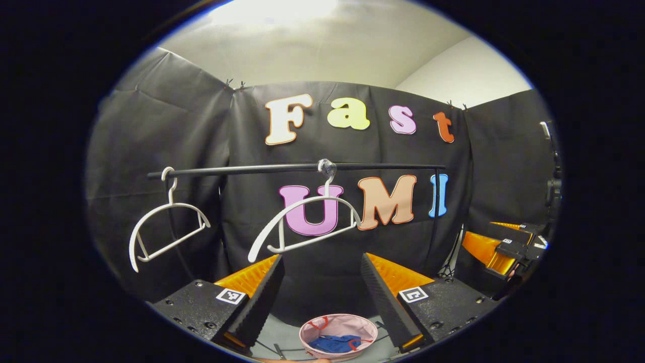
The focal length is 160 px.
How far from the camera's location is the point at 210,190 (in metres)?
0.612

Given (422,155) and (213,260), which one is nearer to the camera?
(213,260)

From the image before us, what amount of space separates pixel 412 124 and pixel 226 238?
131.9cm

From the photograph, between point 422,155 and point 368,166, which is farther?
point 422,155

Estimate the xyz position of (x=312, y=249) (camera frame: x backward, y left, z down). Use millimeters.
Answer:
(-758, 51, 381)

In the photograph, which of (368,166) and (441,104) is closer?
(368,166)

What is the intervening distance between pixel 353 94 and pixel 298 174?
642 mm

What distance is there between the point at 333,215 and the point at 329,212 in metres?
0.027

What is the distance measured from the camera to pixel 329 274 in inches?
29.70

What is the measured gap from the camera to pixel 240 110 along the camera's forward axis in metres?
0.784

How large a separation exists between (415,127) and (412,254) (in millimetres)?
889

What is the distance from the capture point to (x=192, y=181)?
50.6cm

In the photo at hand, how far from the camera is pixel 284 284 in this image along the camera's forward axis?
72.6 cm

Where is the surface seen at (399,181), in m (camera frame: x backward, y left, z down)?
(-0.786, -0.409, -0.013)

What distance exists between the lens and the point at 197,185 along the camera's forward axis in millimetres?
531

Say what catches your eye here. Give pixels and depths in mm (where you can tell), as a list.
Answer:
- rail (282,169): 317 mm
- pink laundry hamper (338,328)

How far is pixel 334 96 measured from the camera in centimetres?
81.7

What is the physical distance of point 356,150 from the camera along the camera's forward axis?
0.794m
